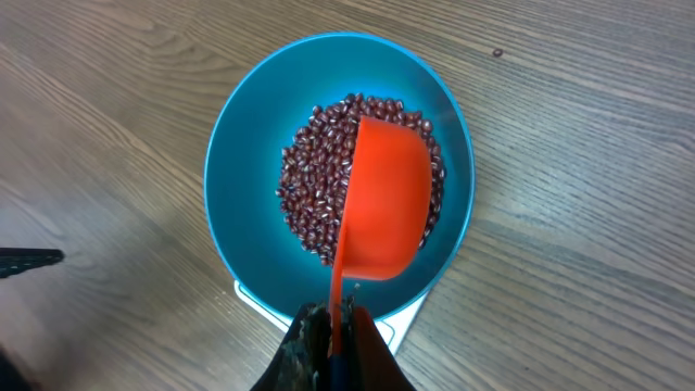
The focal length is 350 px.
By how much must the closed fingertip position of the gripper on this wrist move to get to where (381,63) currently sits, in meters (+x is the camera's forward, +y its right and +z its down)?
(0.113, 0.022, -0.112)

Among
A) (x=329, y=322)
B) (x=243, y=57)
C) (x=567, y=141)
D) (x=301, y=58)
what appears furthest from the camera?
(x=243, y=57)

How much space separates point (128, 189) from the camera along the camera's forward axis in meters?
0.400

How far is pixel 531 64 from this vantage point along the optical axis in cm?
25.3

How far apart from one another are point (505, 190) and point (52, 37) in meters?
0.580

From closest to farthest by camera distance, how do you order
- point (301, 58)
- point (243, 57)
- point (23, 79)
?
point (301, 58) < point (243, 57) < point (23, 79)

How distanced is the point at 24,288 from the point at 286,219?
0.446m

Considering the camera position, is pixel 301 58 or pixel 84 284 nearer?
pixel 301 58

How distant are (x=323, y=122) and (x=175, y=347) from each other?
289mm

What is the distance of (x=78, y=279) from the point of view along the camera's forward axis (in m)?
0.426

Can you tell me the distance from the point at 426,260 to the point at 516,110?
0.133 m

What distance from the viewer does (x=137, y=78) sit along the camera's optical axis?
400 mm

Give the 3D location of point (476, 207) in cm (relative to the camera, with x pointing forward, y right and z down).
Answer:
(26.3, 9.8, 1.1)

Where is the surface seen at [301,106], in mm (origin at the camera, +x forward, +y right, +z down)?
(256, -31, -63)

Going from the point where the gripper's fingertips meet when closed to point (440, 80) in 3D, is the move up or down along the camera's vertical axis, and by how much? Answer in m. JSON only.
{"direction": "up", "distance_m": 0.090}

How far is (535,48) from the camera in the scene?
0.826 feet

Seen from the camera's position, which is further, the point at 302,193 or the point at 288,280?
the point at 302,193

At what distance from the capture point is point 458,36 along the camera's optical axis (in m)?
0.272

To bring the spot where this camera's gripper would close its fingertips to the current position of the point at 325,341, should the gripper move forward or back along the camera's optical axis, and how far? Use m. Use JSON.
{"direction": "back", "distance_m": 0.024}

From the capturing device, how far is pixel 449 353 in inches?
10.49

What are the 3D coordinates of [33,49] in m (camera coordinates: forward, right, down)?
(0.477, -0.425, -0.197)

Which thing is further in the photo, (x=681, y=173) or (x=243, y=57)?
(x=243, y=57)

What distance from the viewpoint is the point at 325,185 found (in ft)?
0.806

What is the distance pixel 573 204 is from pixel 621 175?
3.4cm

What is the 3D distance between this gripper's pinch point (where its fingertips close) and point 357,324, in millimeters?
17

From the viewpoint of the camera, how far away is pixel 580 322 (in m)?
0.236

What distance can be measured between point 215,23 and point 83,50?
0.210 meters
